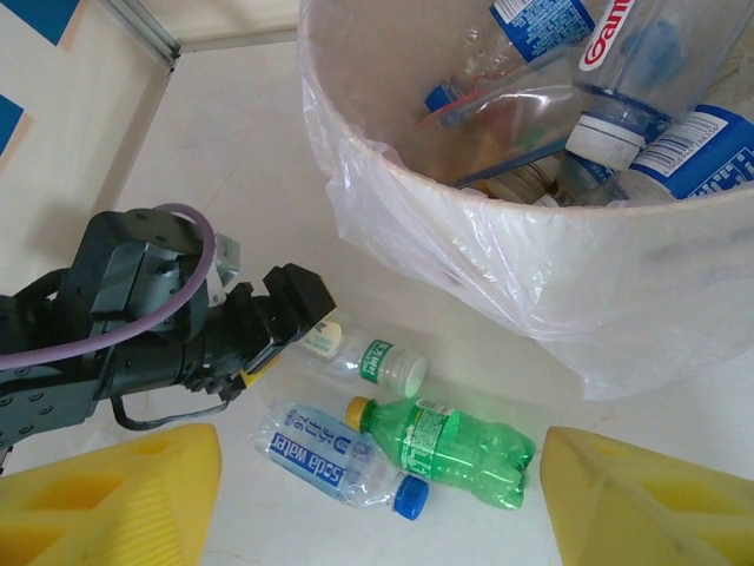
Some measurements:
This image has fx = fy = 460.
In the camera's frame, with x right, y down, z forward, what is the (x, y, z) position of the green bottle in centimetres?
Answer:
[5.0, 12.5, 36.2]
